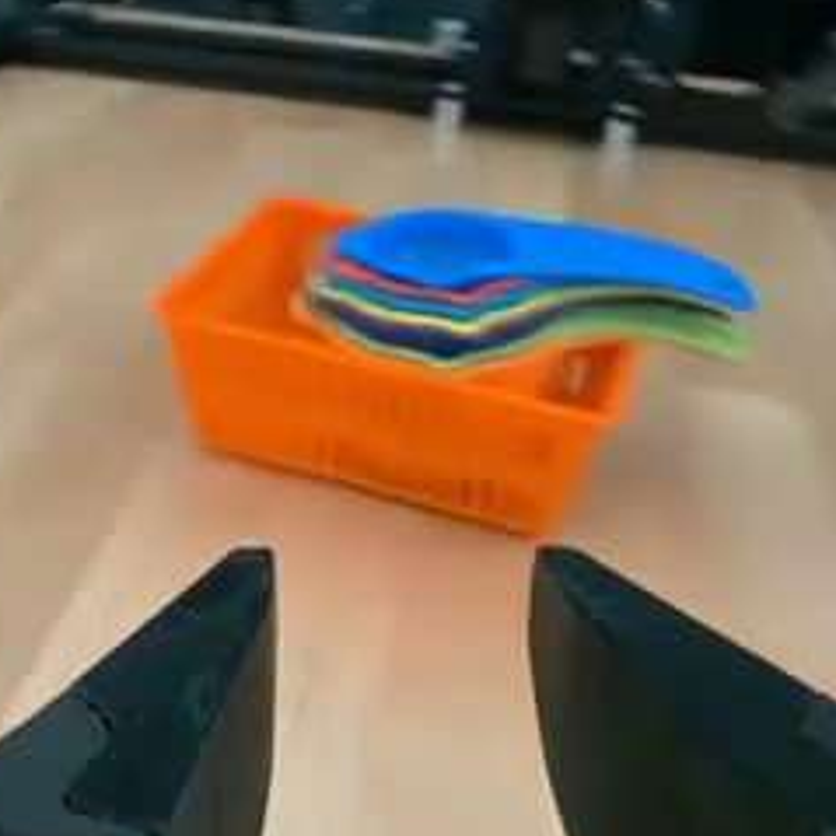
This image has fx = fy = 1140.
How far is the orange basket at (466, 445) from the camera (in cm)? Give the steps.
Actual size: about 15.4 cm
Edge pixels: (163, 298), (616, 421)
Size in the image = sqrt((616 - 163)^2 + (421 - 298)^2) = 469 px
Depth = focal length * actual size / size in the image = 1140 * 15.4 / 469 = 37.4 cm
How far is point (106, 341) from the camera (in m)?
0.46
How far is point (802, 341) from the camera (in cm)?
50.2
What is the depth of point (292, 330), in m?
0.46
